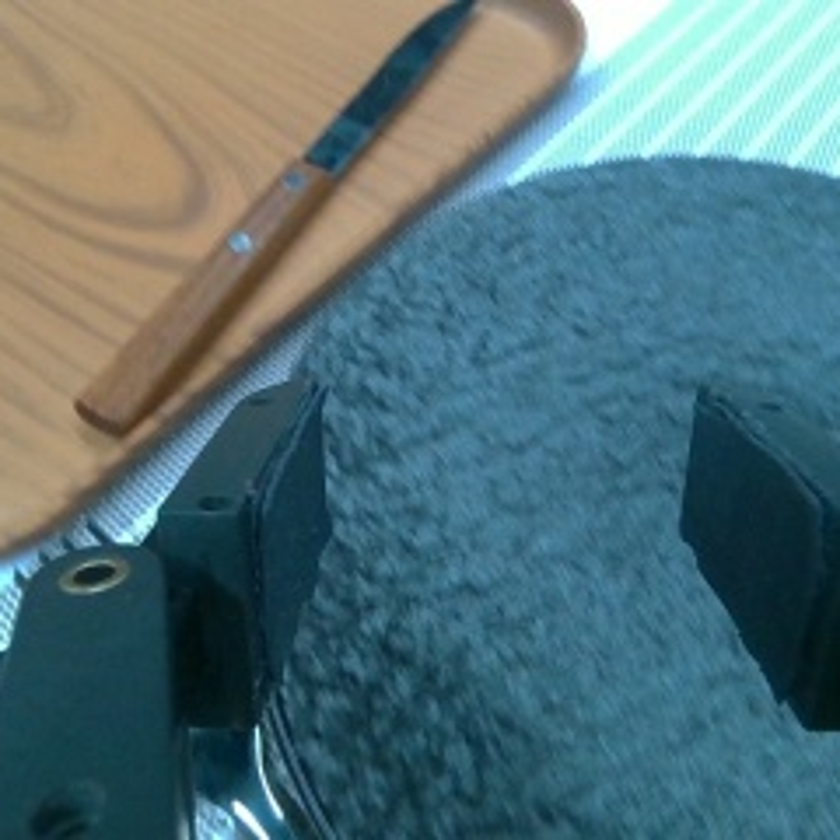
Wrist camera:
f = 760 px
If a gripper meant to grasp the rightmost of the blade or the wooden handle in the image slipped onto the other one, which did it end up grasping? the wooden handle
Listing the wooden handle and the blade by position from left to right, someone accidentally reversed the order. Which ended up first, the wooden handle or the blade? the blade
